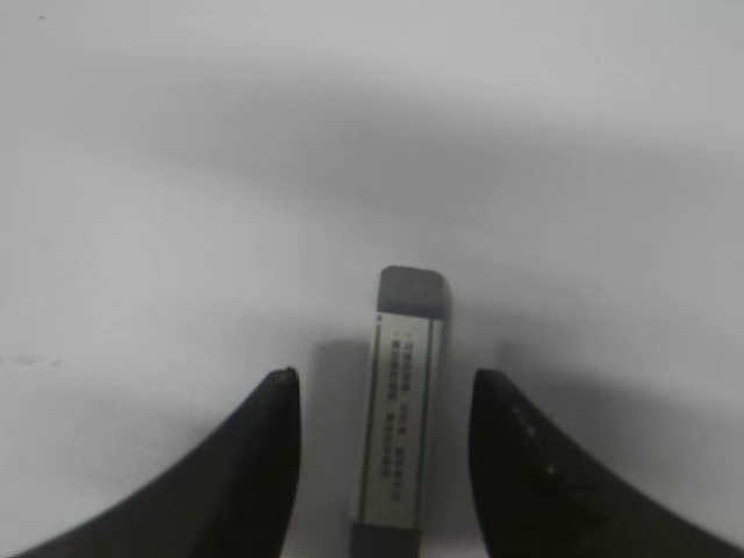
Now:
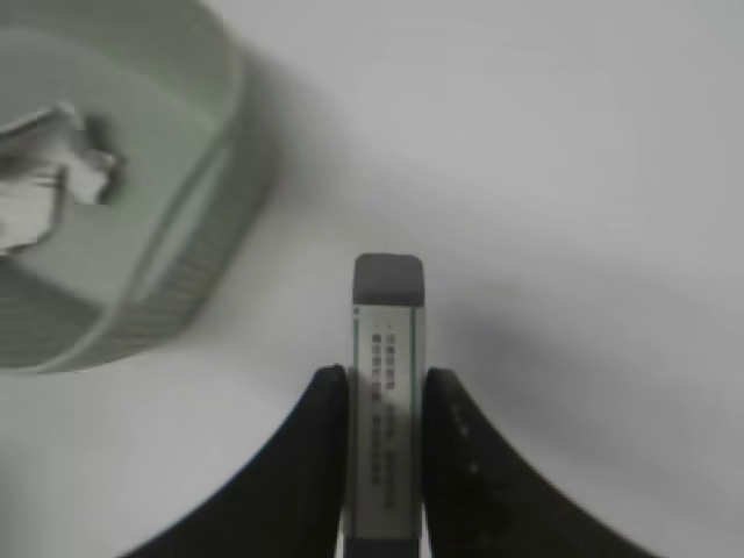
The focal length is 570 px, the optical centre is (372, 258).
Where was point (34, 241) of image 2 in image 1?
out of view
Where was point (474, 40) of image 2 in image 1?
out of view
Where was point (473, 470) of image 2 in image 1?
on the gripper
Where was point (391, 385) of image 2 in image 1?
moved
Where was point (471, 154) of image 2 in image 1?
out of view
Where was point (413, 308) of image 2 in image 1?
moved
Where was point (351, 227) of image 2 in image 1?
out of view
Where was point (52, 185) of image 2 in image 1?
out of view
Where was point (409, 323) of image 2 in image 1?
moved
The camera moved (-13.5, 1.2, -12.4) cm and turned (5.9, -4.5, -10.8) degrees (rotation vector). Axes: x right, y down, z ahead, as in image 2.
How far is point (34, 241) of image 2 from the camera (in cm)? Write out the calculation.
In image 1: out of view, so can't triangulate
Estimated depth ≈ 27.4 cm
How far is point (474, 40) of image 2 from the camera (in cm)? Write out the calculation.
In image 1: out of view, so can't triangulate
Estimated depth ≈ 29.0 cm
